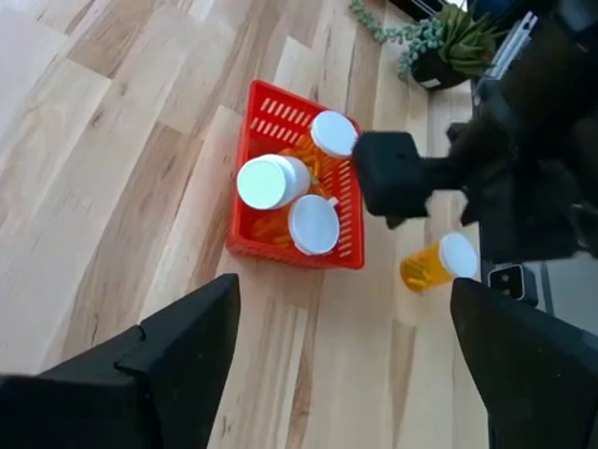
- more remote of the spot at (242, 171) and the spot at (488, 400): the spot at (242, 171)
- larger camera distance the spot at (299, 89) or the spot at (105, 277): the spot at (299, 89)
- sensor-to-spot at (555, 382) distance: 6.9 cm
- camera-to-spot at (94, 361) distance: 6.2 cm
- the spot at (323, 318) depth from viewpoint: 36.1 cm
